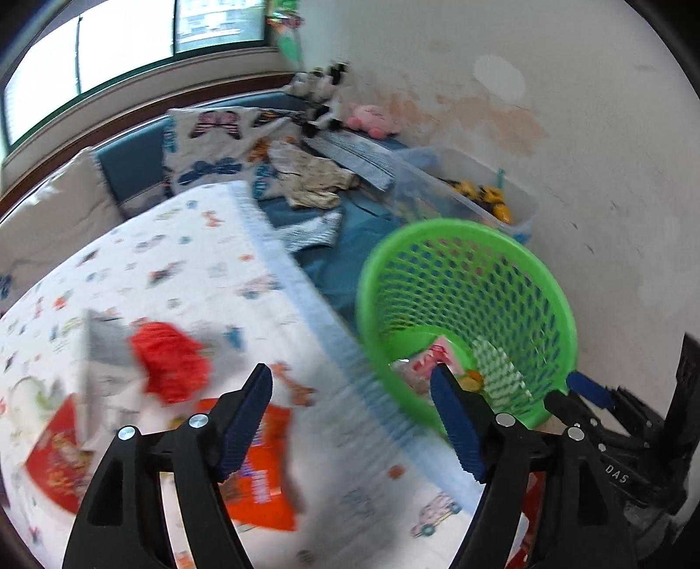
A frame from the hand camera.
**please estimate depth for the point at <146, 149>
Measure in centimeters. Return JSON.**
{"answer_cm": 71.9}

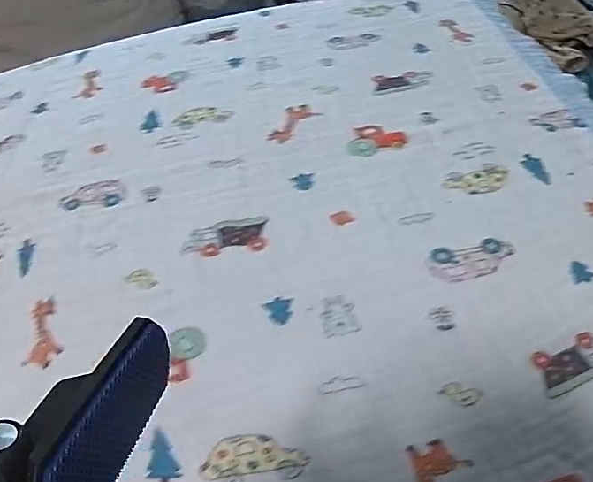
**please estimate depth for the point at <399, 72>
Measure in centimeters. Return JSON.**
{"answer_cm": 46.6}

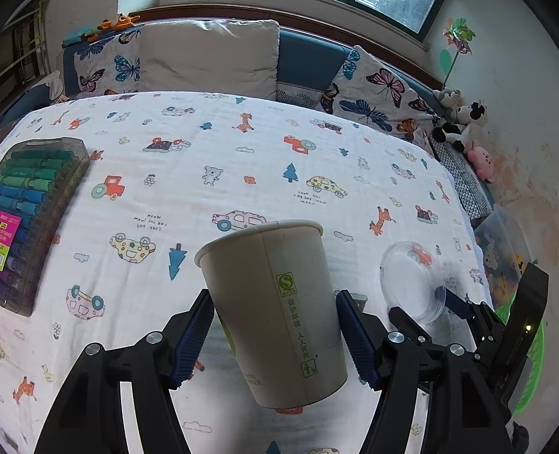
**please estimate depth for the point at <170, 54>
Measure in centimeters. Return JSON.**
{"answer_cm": 63.2}

